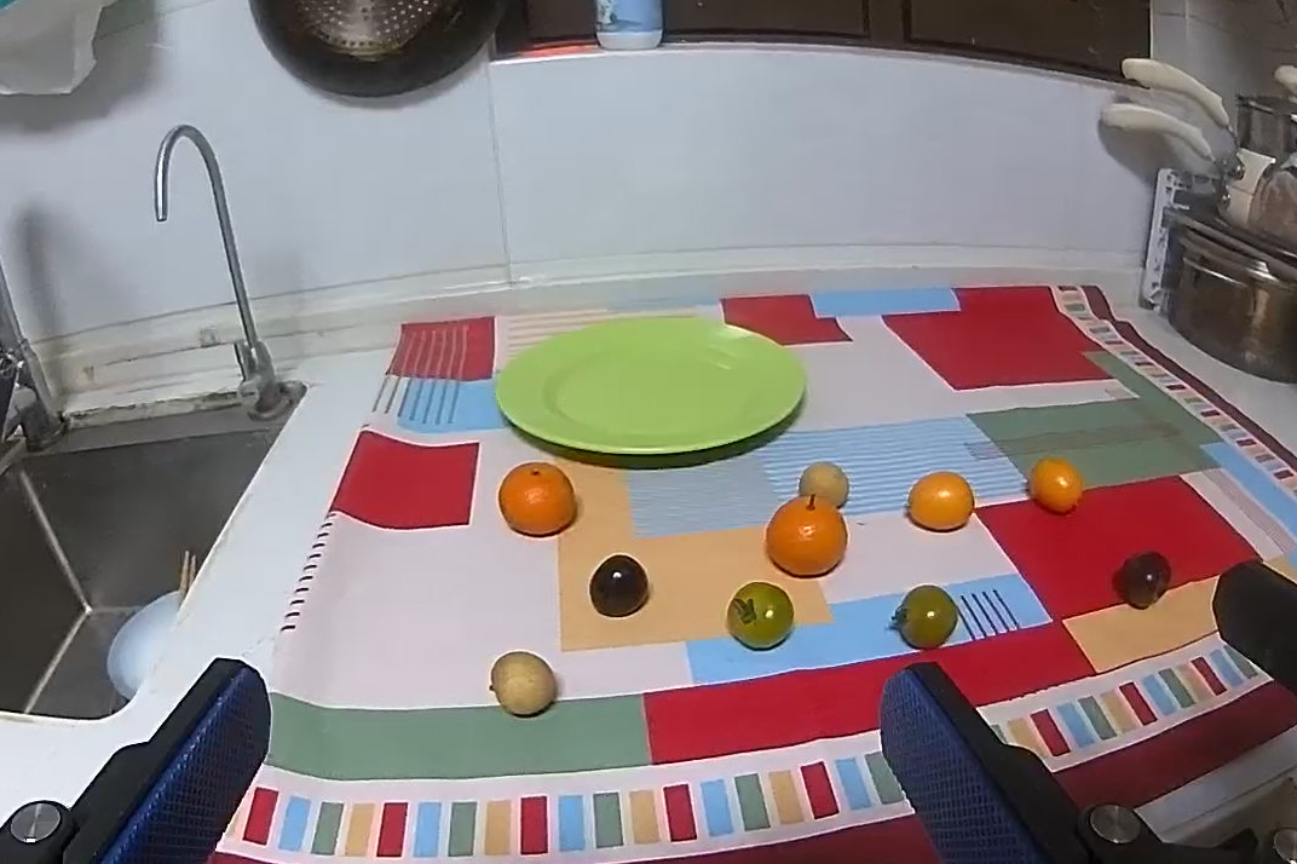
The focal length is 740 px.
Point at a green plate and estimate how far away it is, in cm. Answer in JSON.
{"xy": [640, 384], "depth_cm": 54.1}
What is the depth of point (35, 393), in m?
0.585
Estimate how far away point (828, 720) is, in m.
0.275
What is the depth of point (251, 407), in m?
0.610
